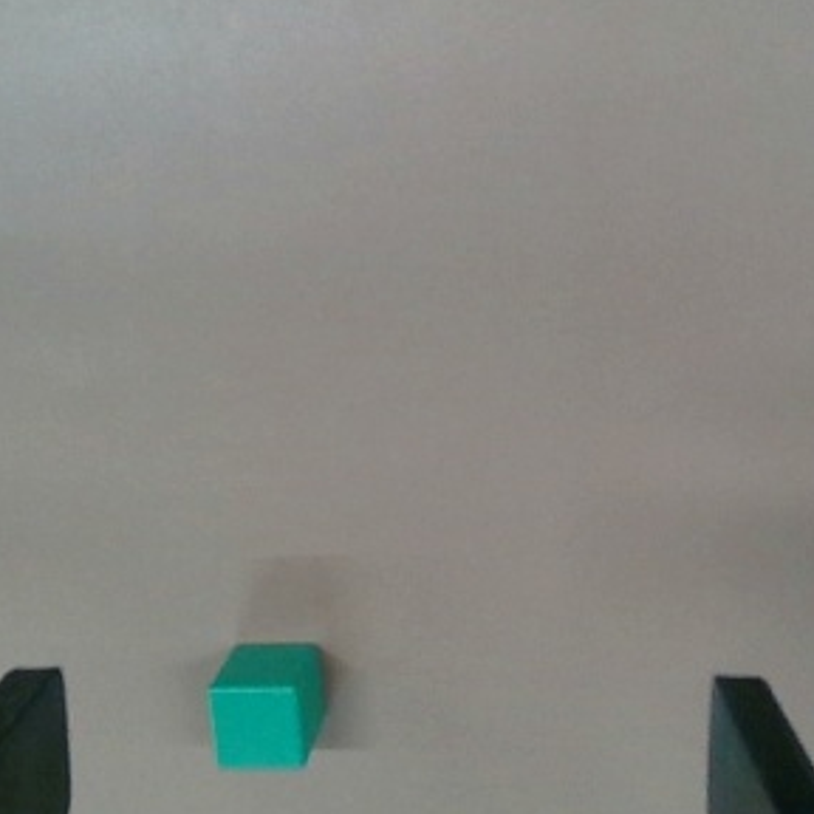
| breadth of the green cube | 6 cm. |
| the green cube range from camera | 58 cm. |
